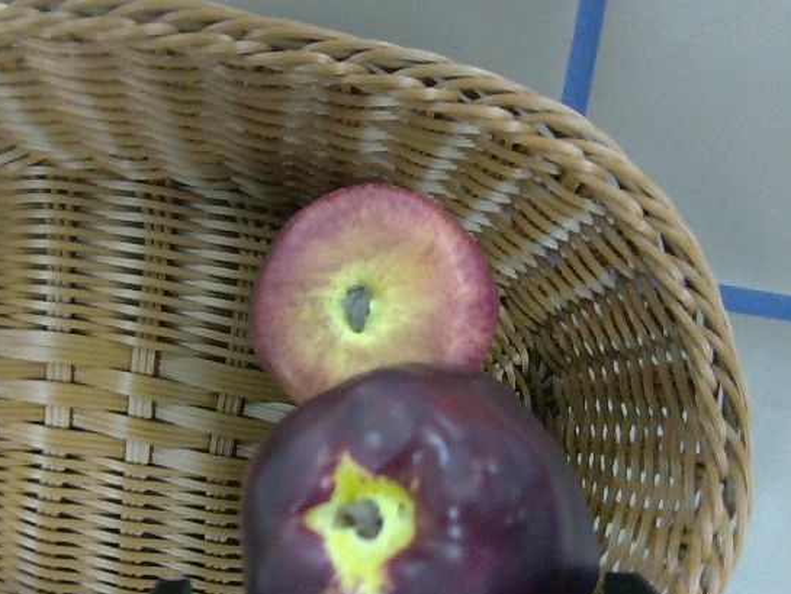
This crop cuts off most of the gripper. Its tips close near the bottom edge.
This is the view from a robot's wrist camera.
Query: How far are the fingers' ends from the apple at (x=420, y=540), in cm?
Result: about 2.4 cm
